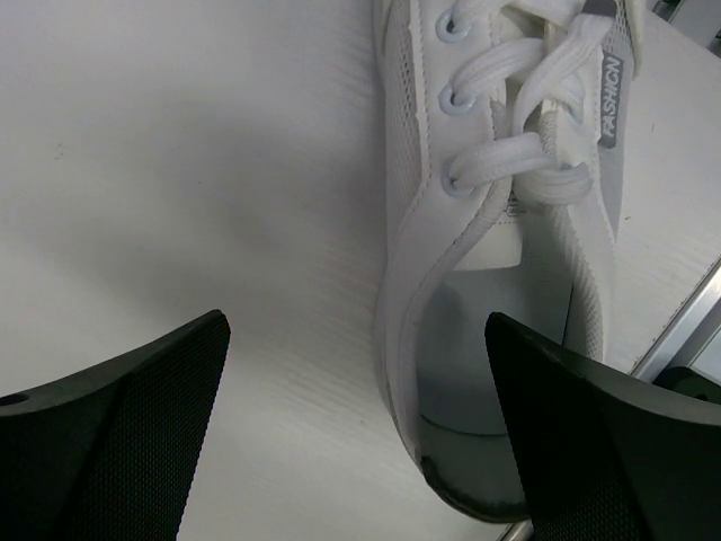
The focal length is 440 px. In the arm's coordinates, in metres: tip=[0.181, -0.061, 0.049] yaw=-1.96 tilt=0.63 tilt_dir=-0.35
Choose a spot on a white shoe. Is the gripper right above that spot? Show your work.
White shoe: pixel (507, 90)
Going straight down, the gripper lands at: (358, 286)
Gap right in the image ≈ 0.040 m
Gap up in the image ≈ 0.071 m
Image right, in the arm's axes = (cos(yaw), sin(yaw)) = (cos(-1.96), sin(-1.96)) = (-0.379, -0.925)
Image up, in the arm's axes = (-sin(yaw), cos(yaw)) = (0.925, -0.379)
Move = gap right × image right + gap up × image up = 0.040 × (-0.379, -0.925) + 0.071 × (0.925, -0.379) = (0.051, -0.064) m
New position = tip + move = (0.181, -0.061) + (0.051, -0.064) = (0.232, -0.125) m
Distance to move = √(0.051² + (-0.064)²) = 0.082 m
Lined up (within 0.02 m)? 0.082 ≥ 0.02, so no
